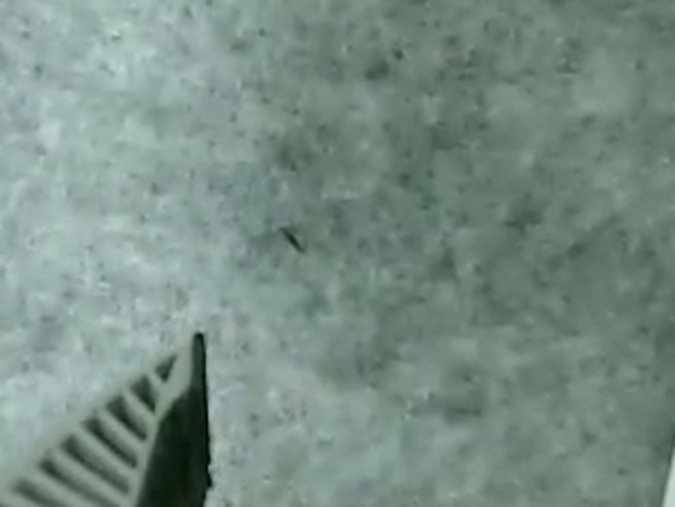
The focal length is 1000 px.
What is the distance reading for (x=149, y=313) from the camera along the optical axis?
146 millimetres

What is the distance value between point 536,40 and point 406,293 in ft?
0.136

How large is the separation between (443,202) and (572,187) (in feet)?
0.063

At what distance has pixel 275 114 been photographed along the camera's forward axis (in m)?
0.140

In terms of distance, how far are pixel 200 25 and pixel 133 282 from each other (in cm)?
3.8

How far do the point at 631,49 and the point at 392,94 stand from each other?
0.115 ft

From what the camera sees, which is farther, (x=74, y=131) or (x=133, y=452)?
(x=74, y=131)

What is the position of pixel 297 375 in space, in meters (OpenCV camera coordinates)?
(-0.006, 0.018, 0.152)

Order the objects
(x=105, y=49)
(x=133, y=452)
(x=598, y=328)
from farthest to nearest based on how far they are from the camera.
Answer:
(x=598, y=328), (x=105, y=49), (x=133, y=452)

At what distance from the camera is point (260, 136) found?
0.462 feet

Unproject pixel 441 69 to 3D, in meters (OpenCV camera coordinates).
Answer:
(0.015, -0.026, 0.141)

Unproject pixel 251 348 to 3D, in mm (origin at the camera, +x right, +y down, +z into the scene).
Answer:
(-13, 14, 150)

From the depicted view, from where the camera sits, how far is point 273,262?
146 millimetres

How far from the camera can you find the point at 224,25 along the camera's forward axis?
13.6 cm

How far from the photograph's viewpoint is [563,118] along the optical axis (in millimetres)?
145

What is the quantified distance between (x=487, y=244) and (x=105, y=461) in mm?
72

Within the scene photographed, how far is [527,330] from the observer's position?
0.154m

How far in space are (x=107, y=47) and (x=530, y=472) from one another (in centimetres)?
9.2

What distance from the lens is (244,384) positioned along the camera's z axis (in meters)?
0.151

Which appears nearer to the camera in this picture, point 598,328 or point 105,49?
point 105,49

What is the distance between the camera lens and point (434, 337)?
15.3 cm

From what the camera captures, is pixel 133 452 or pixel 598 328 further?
pixel 598 328

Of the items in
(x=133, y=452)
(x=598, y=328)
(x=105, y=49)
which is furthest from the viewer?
(x=598, y=328)
